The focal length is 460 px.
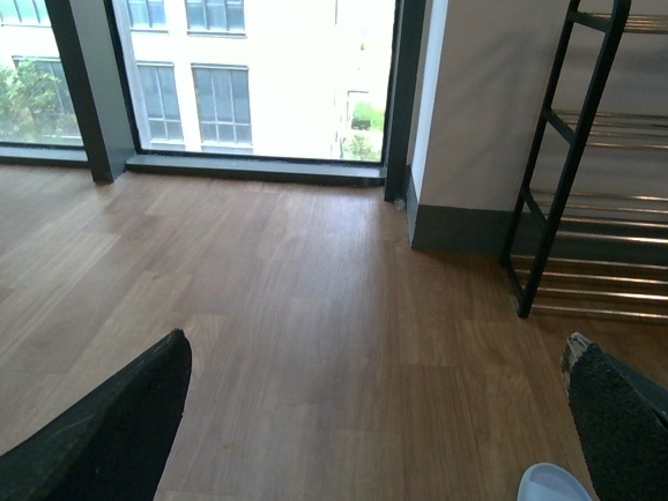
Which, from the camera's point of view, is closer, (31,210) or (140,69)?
(31,210)

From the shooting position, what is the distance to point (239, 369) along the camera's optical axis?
74.6 cm

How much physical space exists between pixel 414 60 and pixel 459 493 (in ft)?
3.20

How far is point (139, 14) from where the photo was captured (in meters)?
1.42

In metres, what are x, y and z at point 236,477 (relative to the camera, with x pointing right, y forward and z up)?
(-0.127, 0.595, -0.294)

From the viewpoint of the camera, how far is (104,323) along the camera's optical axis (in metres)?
0.84

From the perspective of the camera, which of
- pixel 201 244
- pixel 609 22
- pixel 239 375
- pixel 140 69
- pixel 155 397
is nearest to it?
pixel 155 397

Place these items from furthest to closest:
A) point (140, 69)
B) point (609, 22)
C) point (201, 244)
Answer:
point (140, 69)
point (201, 244)
point (609, 22)

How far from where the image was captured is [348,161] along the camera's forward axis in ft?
5.13

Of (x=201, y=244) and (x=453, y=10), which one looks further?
(x=201, y=244)

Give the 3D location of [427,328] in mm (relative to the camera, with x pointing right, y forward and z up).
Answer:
(169, 838, -141)

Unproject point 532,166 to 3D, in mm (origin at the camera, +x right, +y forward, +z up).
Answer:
(415, 963, 175)

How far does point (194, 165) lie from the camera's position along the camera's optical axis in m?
1.49

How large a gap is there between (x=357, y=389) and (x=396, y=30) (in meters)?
1.01

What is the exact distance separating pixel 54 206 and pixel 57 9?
523 mm

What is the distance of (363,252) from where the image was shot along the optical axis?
1.06m

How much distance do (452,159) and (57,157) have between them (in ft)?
4.25

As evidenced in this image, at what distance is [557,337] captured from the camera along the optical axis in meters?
0.82

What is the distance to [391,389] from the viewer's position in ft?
2.36

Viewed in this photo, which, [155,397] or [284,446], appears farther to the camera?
[284,446]

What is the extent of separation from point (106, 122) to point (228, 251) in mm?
688

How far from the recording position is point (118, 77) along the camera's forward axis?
56.23 inches

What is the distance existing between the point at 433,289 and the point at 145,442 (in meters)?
0.89
